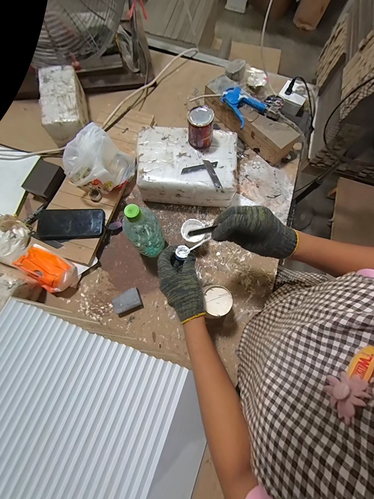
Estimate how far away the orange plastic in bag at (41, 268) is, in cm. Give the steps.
Opposite edges: (26, 249), (73, 284)
Physical size across the line of sight: about 15.1 cm
Apparent size = sqrt((73 - 26)^2 + (284 - 249)^2) = 59 px
Focal length: about 200 px
Depth = focal length * physical size / apparent size = 200 * 15.1 / 59 = 51.2 cm
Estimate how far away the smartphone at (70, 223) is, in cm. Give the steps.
Opposite edges: (37, 225), (104, 224)
Physical size across the line of sight: about 18.6 cm
Apparent size = sqrt((104 - 37)^2 + (225 - 224)^2) = 67 px
Depth = focal length * physical size / apparent size = 200 * 18.6 / 67 = 55.5 cm
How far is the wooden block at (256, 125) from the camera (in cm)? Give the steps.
Opposite edges: (204, 87), (289, 153)
Physical size across the line of sight: about 34.5 cm
Apparent size = sqrt((289 - 204)^2 + (153 - 87)^2) = 108 px
Depth = focal length * physical size / apparent size = 200 * 34.5 / 108 = 63.9 cm
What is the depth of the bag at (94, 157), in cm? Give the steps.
Opposite edges: (77, 133), (128, 181)
Physical size across the line of sight: about 19.4 cm
Apparent size = sqrt((128 - 77)^2 + (181 - 133)^2) = 70 px
Depth = focal length * physical size / apparent size = 200 * 19.4 / 70 = 55.4 cm
